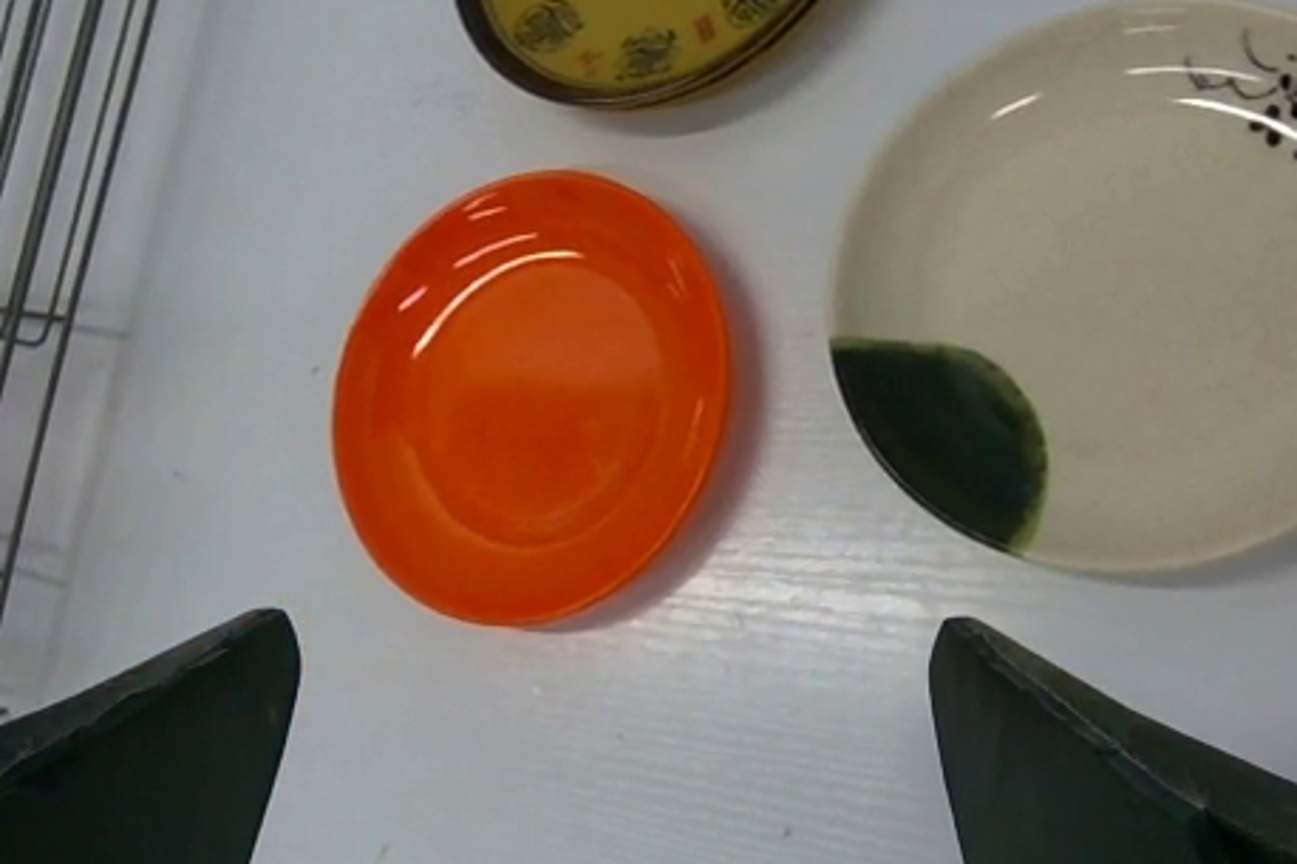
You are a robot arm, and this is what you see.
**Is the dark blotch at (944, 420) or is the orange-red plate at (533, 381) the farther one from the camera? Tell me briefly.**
The farther one is the orange-red plate.

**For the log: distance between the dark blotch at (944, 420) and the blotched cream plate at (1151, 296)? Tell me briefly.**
Close to 0.063m.

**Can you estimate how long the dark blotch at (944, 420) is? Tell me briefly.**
I'd say 0.068m.

